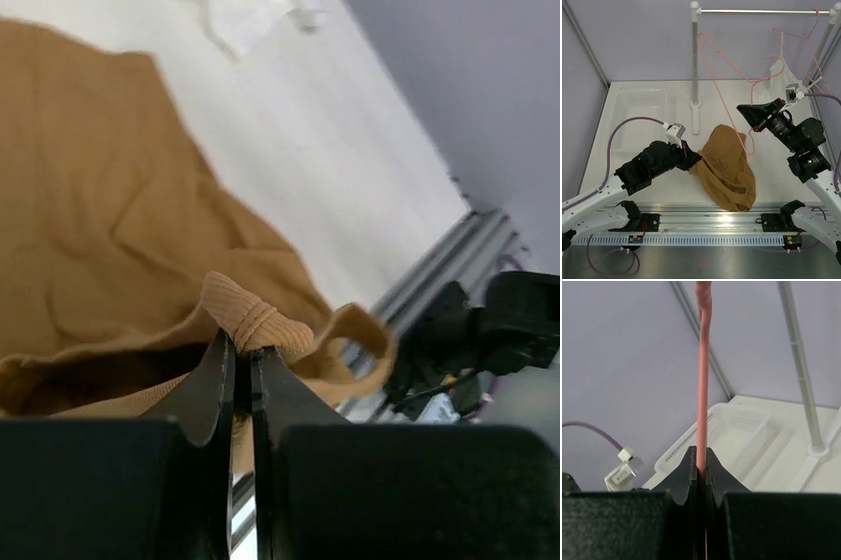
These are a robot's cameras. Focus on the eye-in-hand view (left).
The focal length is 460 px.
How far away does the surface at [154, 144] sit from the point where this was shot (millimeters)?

384 millimeters from the camera.

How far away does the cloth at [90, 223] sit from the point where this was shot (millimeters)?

335 millimeters from the camera.

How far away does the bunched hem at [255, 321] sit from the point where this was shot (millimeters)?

127 millimeters from the camera.

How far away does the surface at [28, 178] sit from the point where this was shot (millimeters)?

316 millimeters from the camera.

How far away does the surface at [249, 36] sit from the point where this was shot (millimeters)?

504 millimeters from the camera.

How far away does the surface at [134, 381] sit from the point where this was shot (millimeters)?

307 millimeters from the camera.

